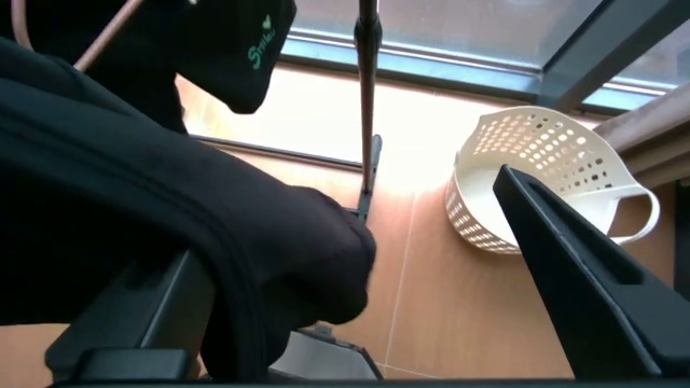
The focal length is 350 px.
closest to lens, point (294, 345) or point (648, 260): point (294, 345)
camera depth of point (422, 203): 1174 millimetres
point (422, 203) distance from point (648, 260): 731 millimetres
